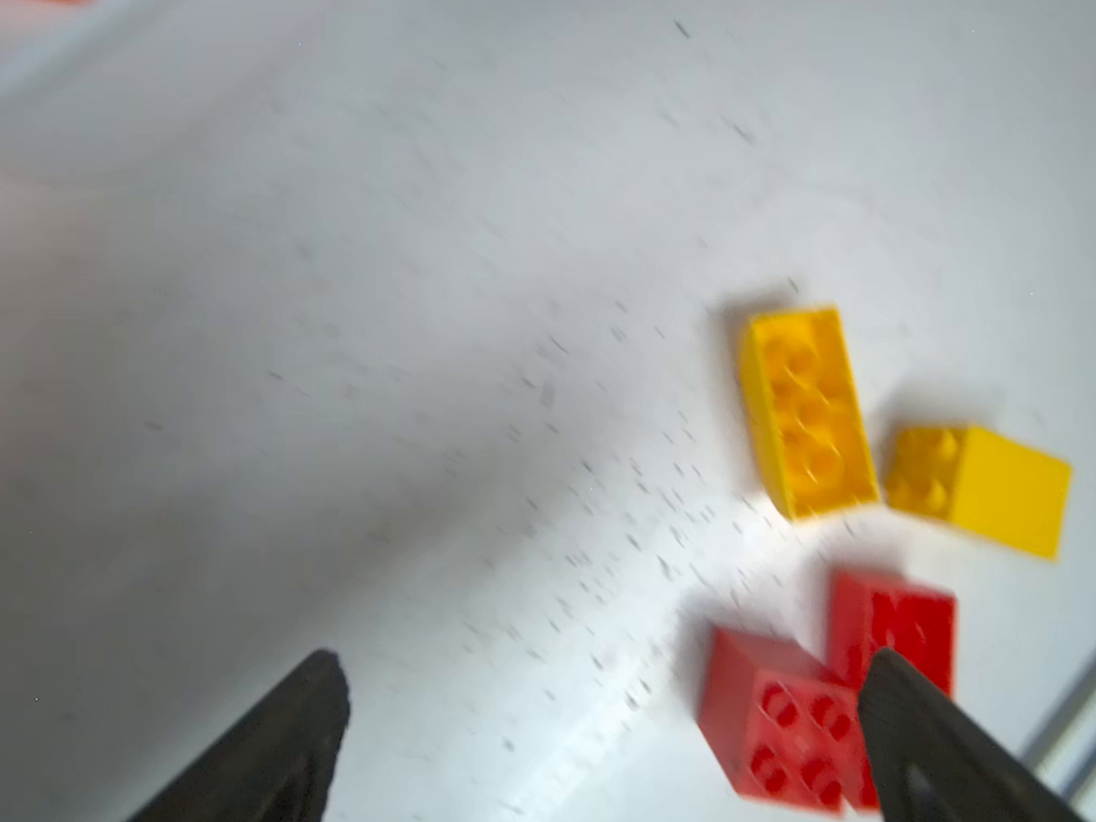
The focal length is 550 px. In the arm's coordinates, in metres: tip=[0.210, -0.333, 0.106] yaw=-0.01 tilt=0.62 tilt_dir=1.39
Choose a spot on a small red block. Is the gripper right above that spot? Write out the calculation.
Small red block: pixel (775, 722)
Spot straight below the gripper: (558, 561)
Offset right in the picture: about 0.058 m
Offset up in the picture: about -0.035 m
Picture right, in the arm's axes = (cos(yaw), sin(yaw)) = (cos(-0.01), sin(-0.01)) = (1.000, -0.010)
Picture up, in the arm's axes = (-sin(yaw), cos(yaw)) = (0.010, 1.000)
Move = offset right * picture right + offset up * picture up = 0.058 * (1.000, -0.010) + (-0.035) * (0.010, 1.000) = (0.058, -0.036) m
New position = tip + move = (0.210, -0.333) + (0.058, -0.036) = (0.268, -0.369) m
Length of the move = sqrt(0.058^2 + (-0.036)^2) = 0.068 m
Lined up (within 0.02 m)? 0.068 >= 0.02, so no
